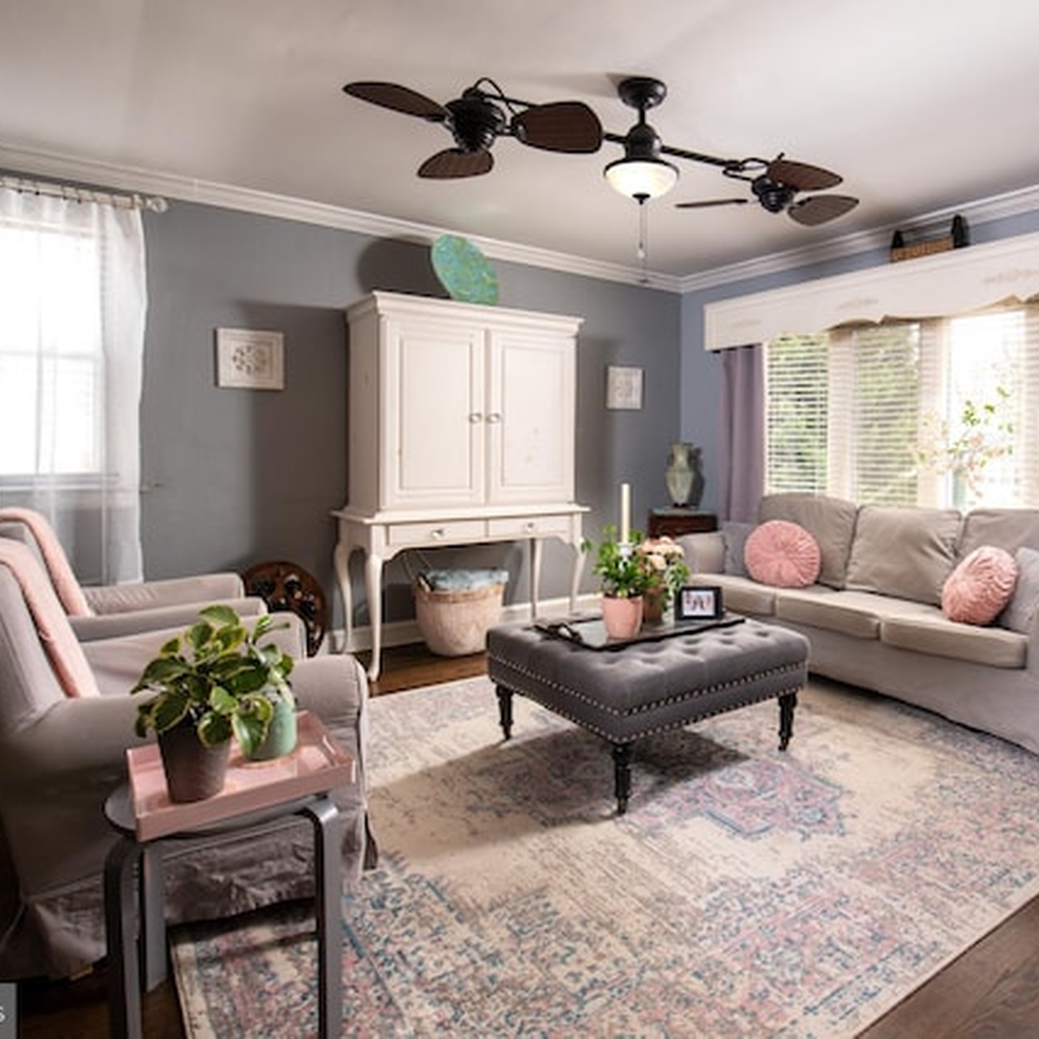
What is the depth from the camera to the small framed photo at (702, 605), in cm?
319.7
